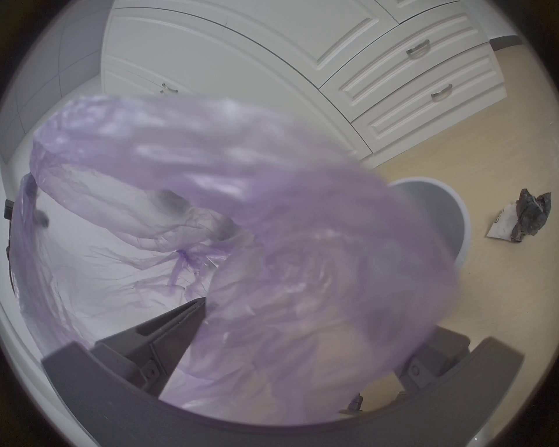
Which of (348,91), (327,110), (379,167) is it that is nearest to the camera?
(348,91)

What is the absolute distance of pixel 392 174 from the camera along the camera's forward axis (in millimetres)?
543

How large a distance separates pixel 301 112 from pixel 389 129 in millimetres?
372

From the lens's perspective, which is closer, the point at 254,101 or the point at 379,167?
the point at 254,101

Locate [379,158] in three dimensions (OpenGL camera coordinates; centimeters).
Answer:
(47.1, 31.0, -59.8)

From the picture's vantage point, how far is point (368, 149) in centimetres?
57.7

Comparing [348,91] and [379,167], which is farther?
[379,167]

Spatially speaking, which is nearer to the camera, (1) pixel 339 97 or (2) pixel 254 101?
(1) pixel 339 97

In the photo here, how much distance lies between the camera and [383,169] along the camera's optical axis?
595 millimetres

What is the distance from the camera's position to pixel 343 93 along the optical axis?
421 mm

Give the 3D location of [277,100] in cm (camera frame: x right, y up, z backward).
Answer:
(-1.0, 50.1, -51.0)

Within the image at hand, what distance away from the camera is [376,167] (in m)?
0.639

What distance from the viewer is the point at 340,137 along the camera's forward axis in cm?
57.4

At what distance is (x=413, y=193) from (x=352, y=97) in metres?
0.443

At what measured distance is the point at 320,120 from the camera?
0.537m

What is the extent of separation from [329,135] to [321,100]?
154mm

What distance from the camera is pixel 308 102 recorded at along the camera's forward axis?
19.15 inches

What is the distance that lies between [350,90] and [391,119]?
0.197m

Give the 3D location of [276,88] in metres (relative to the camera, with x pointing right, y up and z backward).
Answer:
(-0.013, 0.528, -0.467)

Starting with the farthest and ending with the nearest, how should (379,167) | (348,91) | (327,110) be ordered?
1. (379,167)
2. (327,110)
3. (348,91)

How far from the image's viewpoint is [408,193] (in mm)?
250

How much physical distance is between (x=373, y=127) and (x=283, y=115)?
0.380 m

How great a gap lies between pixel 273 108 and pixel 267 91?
76 mm
